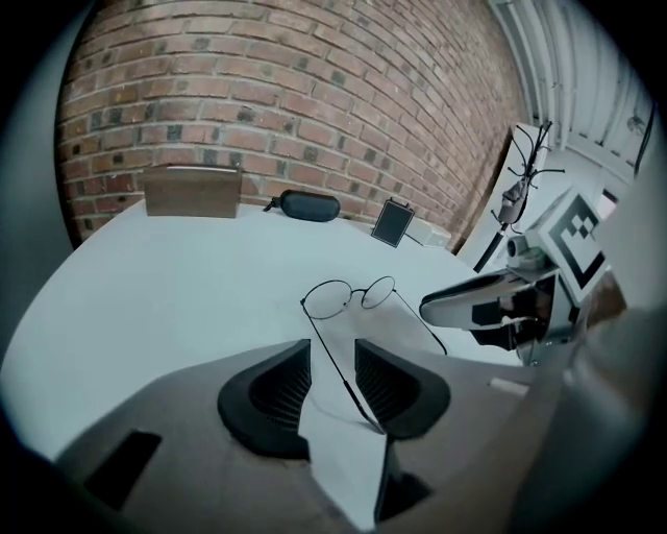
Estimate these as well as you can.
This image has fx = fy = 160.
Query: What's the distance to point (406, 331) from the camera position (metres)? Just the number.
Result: 0.193
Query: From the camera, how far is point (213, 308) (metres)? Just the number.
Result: 0.136
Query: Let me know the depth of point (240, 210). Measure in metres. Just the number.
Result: 0.342
